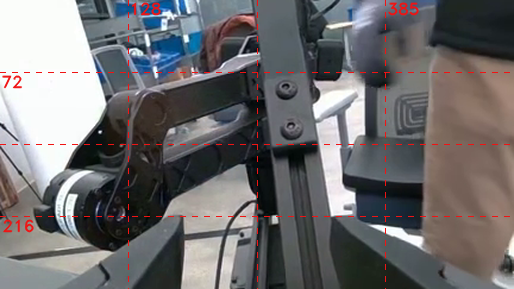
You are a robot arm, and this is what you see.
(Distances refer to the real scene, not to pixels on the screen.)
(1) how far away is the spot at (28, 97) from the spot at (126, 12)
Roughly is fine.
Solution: approximately 1.3m
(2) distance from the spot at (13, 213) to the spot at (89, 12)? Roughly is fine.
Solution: approximately 1.8m
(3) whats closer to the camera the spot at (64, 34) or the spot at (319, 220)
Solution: the spot at (319, 220)
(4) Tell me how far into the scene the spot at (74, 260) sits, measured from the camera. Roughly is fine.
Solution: approximately 2.1m
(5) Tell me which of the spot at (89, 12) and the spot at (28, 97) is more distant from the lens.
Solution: the spot at (89, 12)
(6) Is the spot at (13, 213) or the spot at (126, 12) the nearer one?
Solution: the spot at (13, 213)
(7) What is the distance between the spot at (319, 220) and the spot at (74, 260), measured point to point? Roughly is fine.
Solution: approximately 2.3m
